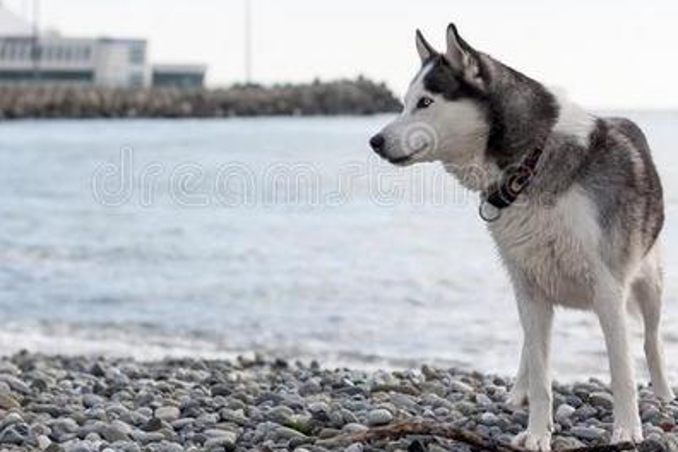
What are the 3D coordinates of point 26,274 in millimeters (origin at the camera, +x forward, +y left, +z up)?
(16388, 3504, -547)

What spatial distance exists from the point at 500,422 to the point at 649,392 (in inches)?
37.2

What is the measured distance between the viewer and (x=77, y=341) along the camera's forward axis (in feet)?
38.8

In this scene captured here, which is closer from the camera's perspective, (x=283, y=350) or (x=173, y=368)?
(x=173, y=368)

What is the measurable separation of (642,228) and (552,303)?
48cm

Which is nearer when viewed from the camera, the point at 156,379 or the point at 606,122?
the point at 606,122

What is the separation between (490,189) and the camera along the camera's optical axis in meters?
5.74

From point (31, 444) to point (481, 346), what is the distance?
18.1ft

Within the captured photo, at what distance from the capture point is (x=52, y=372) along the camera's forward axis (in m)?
8.26

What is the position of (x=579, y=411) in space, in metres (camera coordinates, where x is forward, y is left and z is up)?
(6.53, -1.07, -0.82)

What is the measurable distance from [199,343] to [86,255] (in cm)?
680

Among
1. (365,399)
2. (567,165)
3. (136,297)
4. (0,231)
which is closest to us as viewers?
(567,165)

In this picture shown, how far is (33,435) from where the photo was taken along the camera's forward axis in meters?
6.33

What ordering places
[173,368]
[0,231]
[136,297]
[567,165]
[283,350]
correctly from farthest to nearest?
[0,231], [136,297], [283,350], [173,368], [567,165]

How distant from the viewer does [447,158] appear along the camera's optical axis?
5.72 meters

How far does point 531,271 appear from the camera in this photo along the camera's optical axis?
5.82 meters

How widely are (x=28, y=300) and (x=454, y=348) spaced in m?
5.16

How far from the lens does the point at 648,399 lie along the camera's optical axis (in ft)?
22.0

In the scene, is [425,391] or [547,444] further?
[425,391]

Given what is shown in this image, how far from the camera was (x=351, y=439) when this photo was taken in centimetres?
601

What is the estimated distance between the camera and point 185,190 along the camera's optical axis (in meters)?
30.6

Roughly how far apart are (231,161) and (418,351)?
98.0 feet

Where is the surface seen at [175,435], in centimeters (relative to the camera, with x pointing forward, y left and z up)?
(631, 70, -90)
